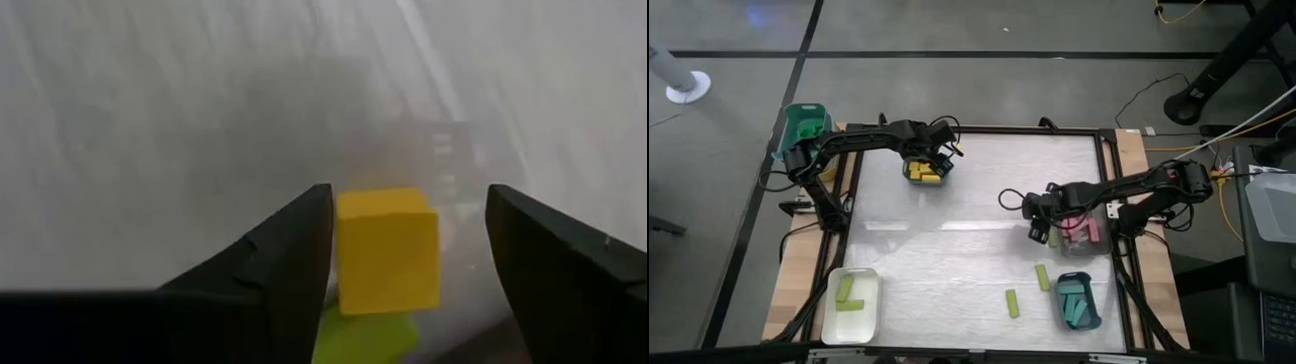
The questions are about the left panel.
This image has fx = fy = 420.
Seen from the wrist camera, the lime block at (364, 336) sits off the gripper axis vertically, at 2.3 inches down.
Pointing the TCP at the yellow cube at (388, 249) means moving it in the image down.
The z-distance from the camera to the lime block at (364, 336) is 5.6 inches.
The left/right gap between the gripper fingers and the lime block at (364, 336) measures 0.5 inches left.
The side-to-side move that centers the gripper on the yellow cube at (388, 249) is 0.2 inches left.
